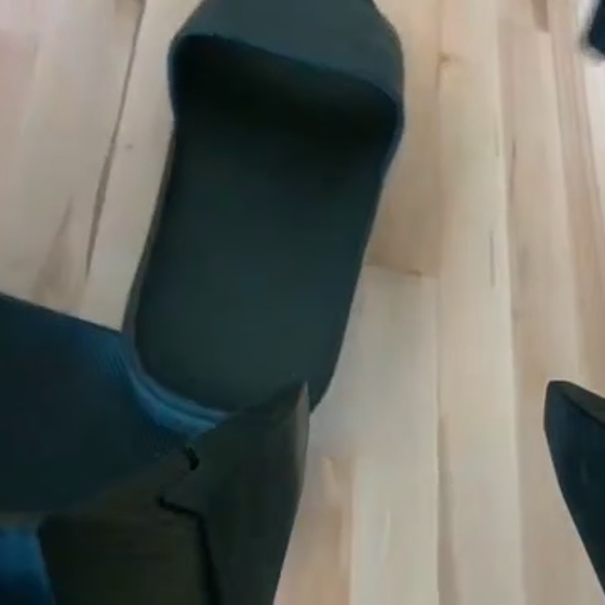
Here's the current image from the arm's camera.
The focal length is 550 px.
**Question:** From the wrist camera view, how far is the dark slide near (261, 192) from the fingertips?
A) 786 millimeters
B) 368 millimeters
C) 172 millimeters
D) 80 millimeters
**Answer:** C

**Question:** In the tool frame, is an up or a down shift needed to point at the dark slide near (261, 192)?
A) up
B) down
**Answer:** A

